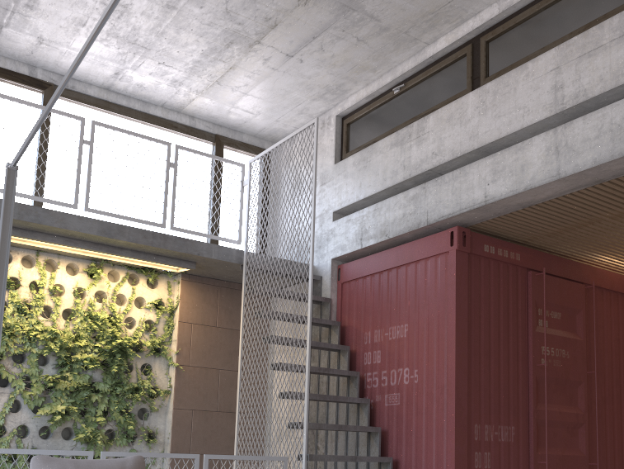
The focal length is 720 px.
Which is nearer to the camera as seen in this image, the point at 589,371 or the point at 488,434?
the point at 488,434

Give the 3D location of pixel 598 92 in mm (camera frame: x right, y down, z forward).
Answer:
(2194, -1072, 5702)

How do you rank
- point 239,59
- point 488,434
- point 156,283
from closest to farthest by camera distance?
point 488,434 → point 239,59 → point 156,283

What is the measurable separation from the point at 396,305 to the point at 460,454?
1737 mm

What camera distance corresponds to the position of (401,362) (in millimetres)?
7108

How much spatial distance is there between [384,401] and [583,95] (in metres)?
3.38

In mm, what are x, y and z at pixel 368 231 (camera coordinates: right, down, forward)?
(611, -24, 7831)

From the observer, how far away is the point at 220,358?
336 inches

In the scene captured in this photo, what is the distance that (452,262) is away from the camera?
678cm

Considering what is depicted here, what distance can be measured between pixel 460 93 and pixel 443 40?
0.63m

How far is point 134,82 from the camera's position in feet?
28.2

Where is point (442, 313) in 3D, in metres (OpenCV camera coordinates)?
(1.23, 0.74, 6.78)

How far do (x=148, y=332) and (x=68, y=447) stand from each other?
1.56 meters

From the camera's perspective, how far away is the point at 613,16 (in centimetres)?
576

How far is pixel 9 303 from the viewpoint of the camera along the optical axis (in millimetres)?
7542

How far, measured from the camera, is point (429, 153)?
23.8 ft

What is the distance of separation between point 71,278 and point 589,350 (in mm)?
5699

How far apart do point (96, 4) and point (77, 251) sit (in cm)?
240

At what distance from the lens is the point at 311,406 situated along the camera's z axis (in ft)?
26.5

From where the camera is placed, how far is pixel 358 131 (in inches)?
337

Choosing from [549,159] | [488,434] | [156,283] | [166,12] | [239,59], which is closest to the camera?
[549,159]

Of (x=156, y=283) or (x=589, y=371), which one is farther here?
(x=156, y=283)

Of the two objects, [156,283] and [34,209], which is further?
[156,283]
